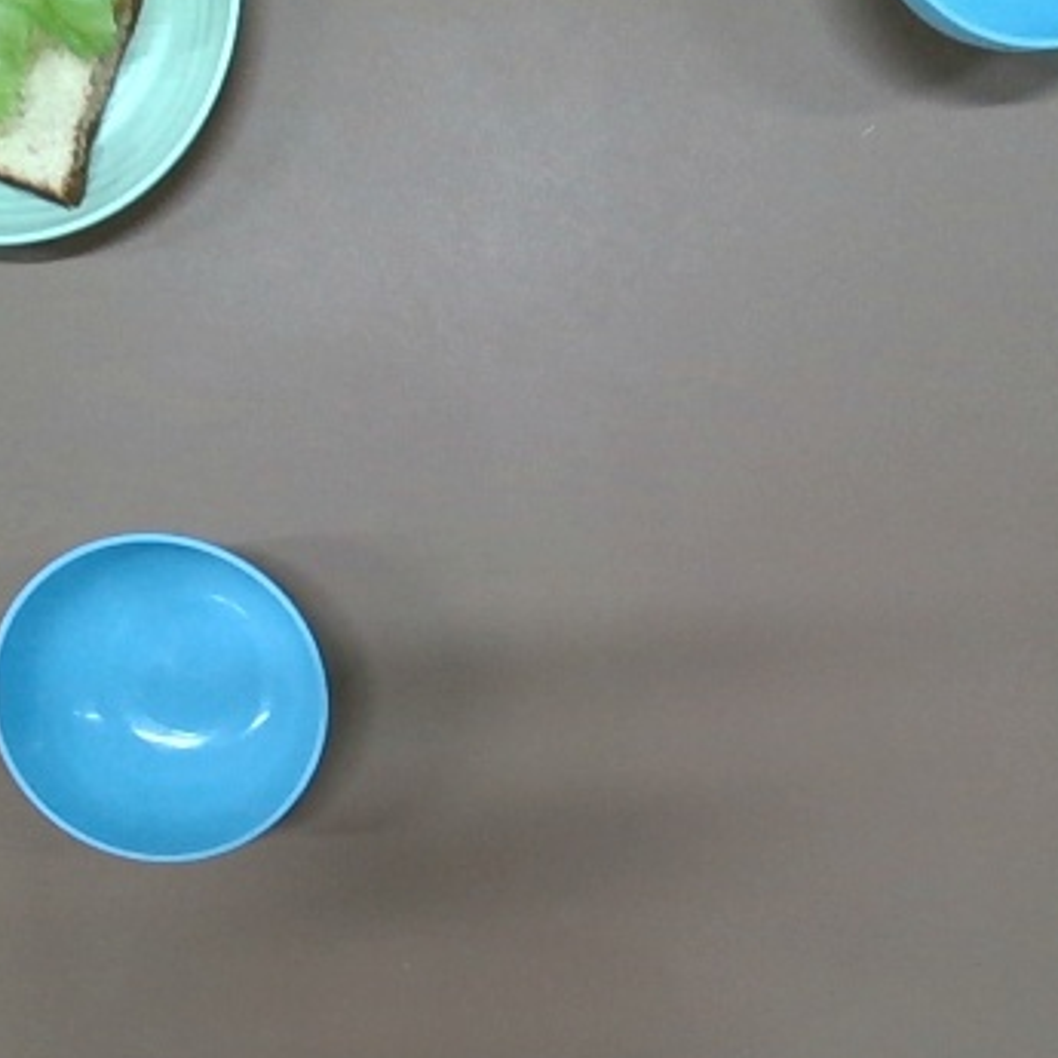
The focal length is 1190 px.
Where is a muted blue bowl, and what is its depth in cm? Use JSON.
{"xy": [157, 697], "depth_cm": 50.6}
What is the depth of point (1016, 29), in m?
0.438
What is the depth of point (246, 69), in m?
0.468
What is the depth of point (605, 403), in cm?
49.5
